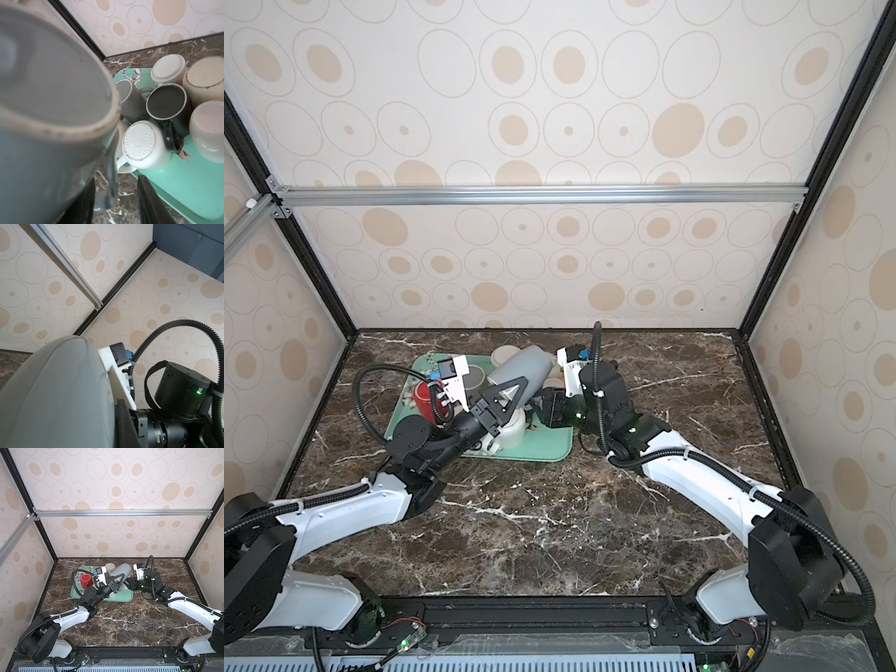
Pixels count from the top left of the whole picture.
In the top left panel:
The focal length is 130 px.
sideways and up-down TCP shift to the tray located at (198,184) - 16cm to the right, 14cm down
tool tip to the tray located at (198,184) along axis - 9cm
